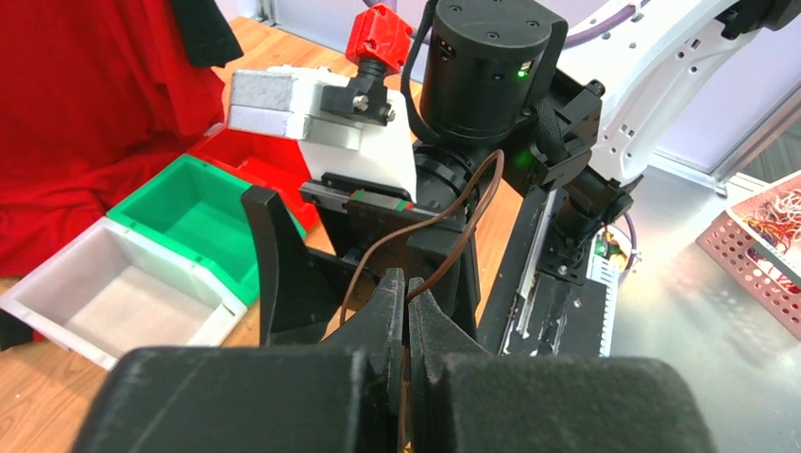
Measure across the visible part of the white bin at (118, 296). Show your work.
Real size ≈ 12.8 cm
Edges: (93, 360), (155, 242)
Apparent size = √((155 − 93)² + (360 − 242)²) = 133 px
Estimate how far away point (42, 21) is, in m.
0.352
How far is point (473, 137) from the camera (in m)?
0.216
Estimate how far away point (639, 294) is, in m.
0.585
